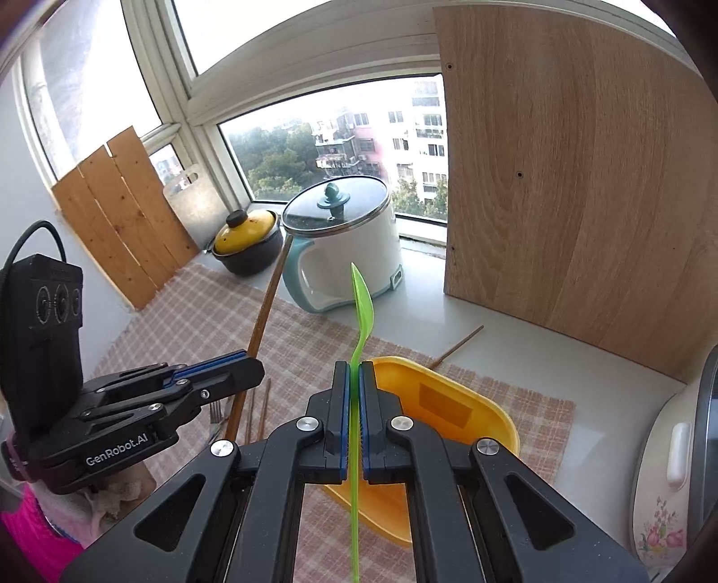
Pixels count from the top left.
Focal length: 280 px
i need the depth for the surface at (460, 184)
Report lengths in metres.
0.299 m from the camera.
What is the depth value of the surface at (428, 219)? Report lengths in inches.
I'd say 20.2 in.
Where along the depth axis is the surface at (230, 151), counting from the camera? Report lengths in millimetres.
The depth is 665 mm.
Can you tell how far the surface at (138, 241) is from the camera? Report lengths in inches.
Approximately 21.9 in.
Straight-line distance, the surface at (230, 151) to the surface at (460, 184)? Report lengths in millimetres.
The distance is about 677 mm.
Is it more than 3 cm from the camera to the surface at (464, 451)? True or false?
True.
